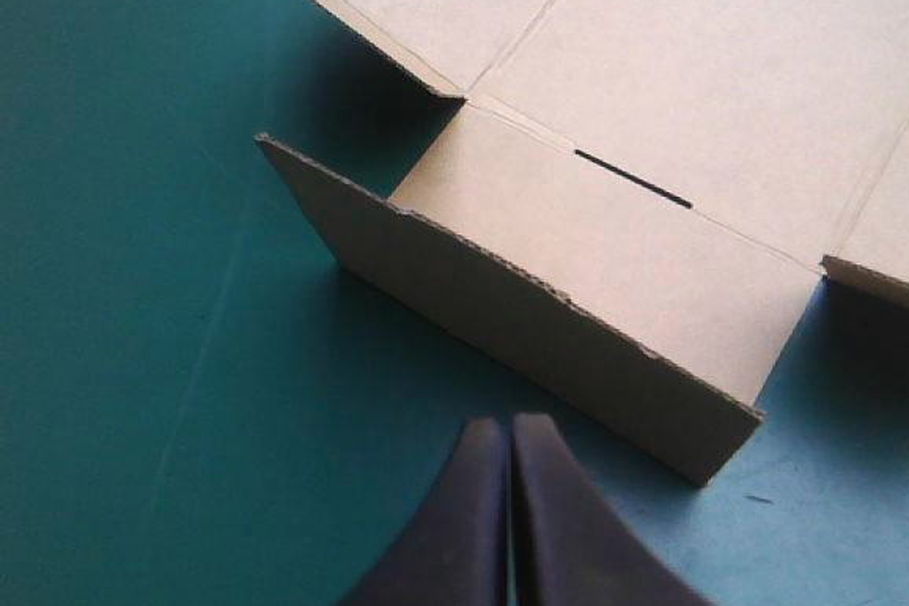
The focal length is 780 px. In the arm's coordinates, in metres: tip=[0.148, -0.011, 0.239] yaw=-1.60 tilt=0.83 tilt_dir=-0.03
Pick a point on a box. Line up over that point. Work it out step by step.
Box: at (703, 120)
Spot straight below the gripper: (508, 584)
Offset right in the image ~ 0.095 m
Offset up in the image ~ 0.194 m
Image right, in the arm's axes = (cos(yaw), sin(yaw)) = (cos(-1.60), sin(-1.60)) = (-0.029, -1.000)
Image up, in the arm's axes = (-sin(yaw), cos(yaw)) = (1.000, -0.029)
Move = offset right * image right + offset up * image up = 0.095 * (-0.029, -1.000) + 0.194 * (1.000, -0.029) = (0.191, -0.101) m
Goal = tip + move = (0.148, -0.011) + (0.191, -0.101) = (0.339, -0.112) m
Length of the move = sqrt(0.191**2 + (-0.101)**2) = 0.216 m
Lined up to begin with (within 0.02 m)? 0.216 >= 0.02, so no
